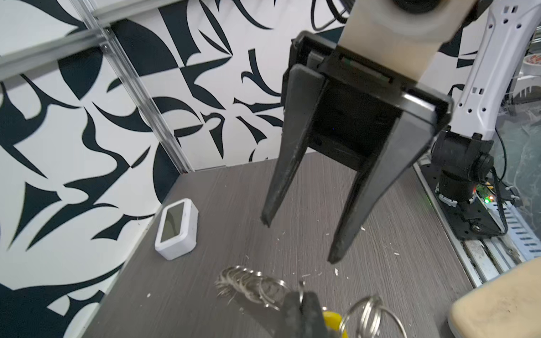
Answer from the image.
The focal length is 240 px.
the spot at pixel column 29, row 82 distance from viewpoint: 53.8 centimeters
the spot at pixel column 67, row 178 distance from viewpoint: 57.3 centimeters
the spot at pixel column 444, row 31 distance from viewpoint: 7.8 centimeters
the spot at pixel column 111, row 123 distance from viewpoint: 69.1 centimeters
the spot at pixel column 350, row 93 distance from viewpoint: 12.9 centimeters
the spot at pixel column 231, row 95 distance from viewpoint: 74.1 centimeters
